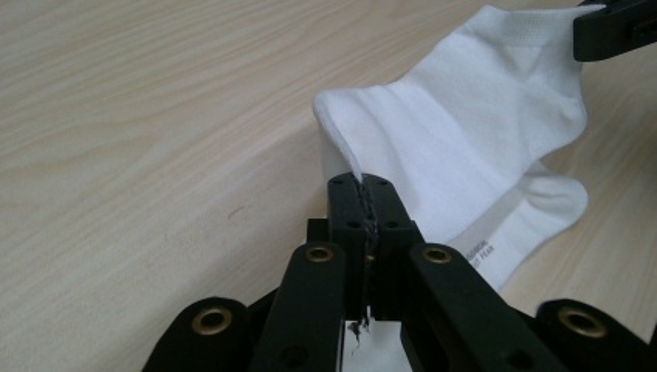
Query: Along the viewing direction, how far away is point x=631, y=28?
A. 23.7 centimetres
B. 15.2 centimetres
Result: B
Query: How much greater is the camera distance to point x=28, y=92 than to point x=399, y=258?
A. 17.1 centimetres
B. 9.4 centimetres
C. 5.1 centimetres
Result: B
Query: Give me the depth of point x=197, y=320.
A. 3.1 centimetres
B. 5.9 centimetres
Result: B
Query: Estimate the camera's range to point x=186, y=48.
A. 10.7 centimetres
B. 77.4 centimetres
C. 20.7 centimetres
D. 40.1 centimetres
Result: C
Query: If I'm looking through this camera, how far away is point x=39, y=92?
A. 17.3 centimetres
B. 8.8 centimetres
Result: A
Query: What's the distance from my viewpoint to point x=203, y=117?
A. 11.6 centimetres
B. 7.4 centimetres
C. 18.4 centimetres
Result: C
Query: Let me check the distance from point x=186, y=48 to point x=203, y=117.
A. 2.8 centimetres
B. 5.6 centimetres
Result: B
